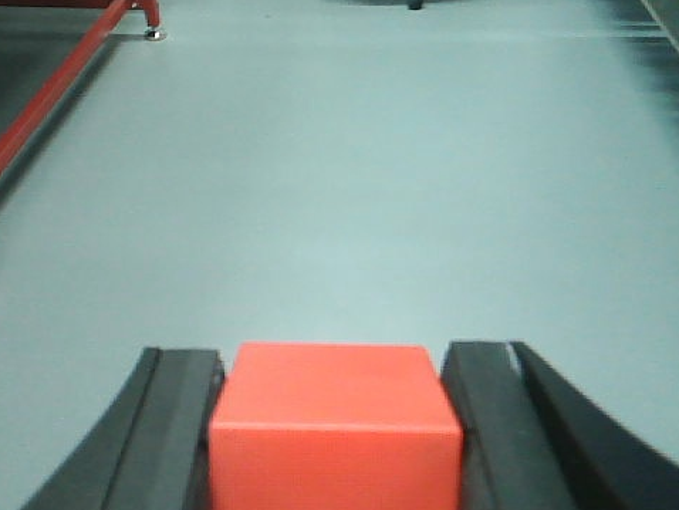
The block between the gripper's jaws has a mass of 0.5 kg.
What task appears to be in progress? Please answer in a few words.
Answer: Gripping or carrying a block
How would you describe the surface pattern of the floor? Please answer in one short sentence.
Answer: The floor is plain, with no bold pattern.
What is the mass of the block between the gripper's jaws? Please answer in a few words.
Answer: 0.5 kg
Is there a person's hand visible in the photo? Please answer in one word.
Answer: No
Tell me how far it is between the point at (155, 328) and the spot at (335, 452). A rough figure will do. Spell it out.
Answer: one thousand four hundred two millimetres
